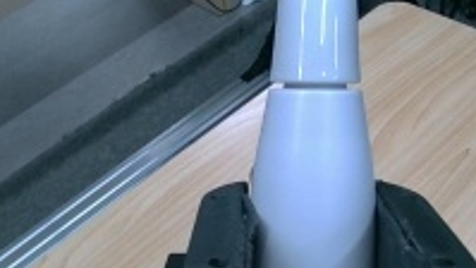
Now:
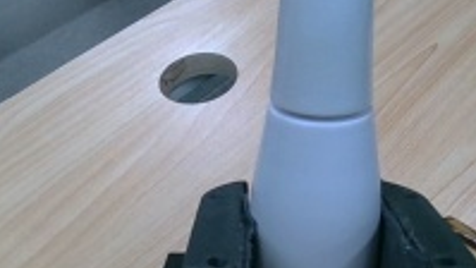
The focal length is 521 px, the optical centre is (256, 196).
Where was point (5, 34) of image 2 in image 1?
[72, 56]
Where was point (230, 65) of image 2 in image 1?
hidden
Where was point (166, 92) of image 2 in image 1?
hidden
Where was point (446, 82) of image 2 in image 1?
[474, 185]
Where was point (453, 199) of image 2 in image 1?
out of view
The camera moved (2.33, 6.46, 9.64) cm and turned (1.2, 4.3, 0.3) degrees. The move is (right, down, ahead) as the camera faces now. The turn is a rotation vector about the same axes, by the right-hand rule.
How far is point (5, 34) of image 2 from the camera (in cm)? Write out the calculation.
Match in image 1: (72, 56)
Lens distortion: small
Corrected for the turn = (72, 56) rotated by (-1.2, -4.3, -0.3) degrees = (27, 65)
Disparity in y = 65 - 34 = 31 px
Pixels from centre = 65 - 196 = -131 px
Depth = (focal length × move down - pixels from centre × move ahead) / disparity = (521 × 6.46 - (-131) × 9.64) / 31 = (3365.66 - (-1262.84)) / 31 = 4628.5 / 31 = 149.3 cm
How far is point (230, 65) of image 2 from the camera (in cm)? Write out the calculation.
Match in image 1: hidden, so can't triangulate
Depth by eye ≈ 33.3 cm
